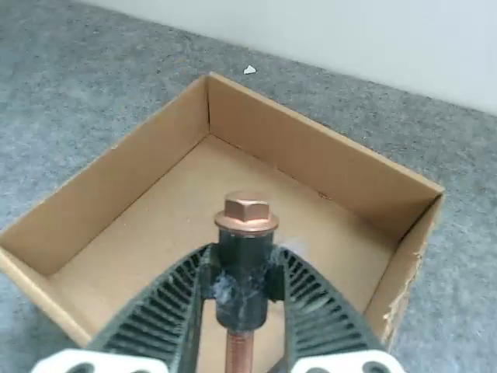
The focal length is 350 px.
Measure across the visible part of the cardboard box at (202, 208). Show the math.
Physical size ≈ 19.5 cm
Edges: (31, 210), (439, 207)
Size in the image = sqrt((439 - 31)^2 + (210 - 207)^2) = 408 px
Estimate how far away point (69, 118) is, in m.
0.27
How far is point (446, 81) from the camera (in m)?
0.28
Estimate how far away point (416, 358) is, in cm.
18.0
